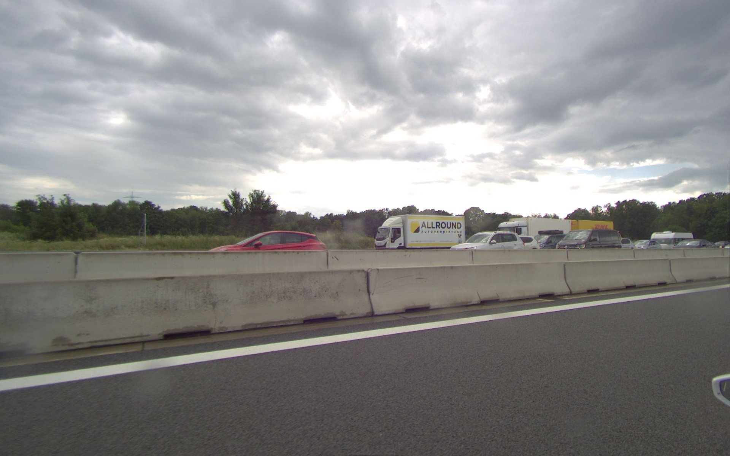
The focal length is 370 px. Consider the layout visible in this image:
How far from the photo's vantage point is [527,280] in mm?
9159

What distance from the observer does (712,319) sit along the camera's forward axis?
6.69 meters

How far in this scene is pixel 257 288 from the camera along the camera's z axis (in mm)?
5856

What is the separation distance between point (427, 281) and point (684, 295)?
6.71 meters

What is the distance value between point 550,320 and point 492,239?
11.8 meters

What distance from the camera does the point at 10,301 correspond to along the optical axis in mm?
4381

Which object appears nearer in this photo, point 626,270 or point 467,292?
point 467,292

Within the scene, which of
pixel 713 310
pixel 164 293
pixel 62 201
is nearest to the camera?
pixel 164 293

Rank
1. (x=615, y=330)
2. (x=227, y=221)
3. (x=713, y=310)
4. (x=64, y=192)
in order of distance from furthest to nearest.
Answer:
1. (x=227, y=221)
2. (x=64, y=192)
3. (x=713, y=310)
4. (x=615, y=330)

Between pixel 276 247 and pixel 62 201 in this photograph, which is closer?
pixel 276 247

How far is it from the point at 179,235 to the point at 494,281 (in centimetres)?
3634

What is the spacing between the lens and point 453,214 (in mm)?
31828

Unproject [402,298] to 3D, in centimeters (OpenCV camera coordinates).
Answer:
(66, 126, 718)

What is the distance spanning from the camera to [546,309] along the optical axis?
7374 millimetres

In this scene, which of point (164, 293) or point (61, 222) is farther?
point (61, 222)

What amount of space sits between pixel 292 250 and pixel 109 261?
434cm

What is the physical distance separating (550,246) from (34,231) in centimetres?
5345

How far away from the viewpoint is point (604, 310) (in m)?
7.22

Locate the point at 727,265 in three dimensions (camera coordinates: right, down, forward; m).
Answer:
(15.10, 1.41, 15.71)

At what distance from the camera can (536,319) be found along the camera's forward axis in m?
6.51

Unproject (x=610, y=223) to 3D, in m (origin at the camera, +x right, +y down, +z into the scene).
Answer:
(31.23, -0.89, 48.13)

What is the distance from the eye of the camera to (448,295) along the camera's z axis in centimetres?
776

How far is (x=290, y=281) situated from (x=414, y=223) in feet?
79.4
